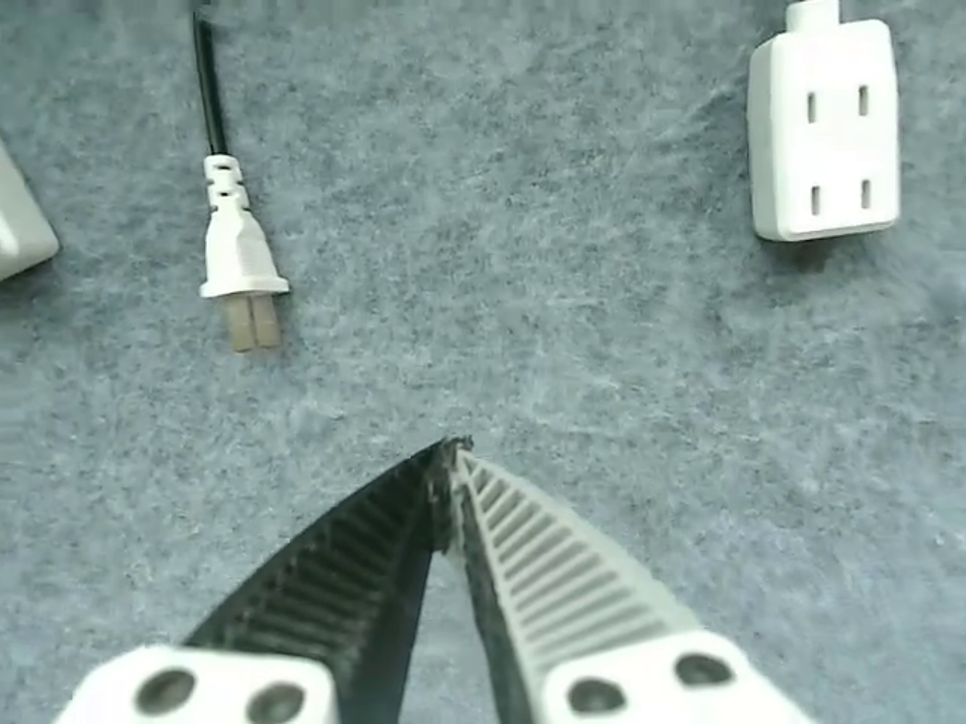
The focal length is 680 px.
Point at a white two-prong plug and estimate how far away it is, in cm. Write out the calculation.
Pixel: (243, 275)
Edges: (243, 350), (247, 194)
Size in pixels = √((247 - 243)² + (350 - 194)²) = 156 px
True size ≈ 4.4 cm
Depth = focal length · true size / size in pixels = 680 · 4.4 / 156 = 19.2 cm
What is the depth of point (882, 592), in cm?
20.6
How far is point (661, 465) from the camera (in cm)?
20.2
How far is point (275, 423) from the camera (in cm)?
20.6
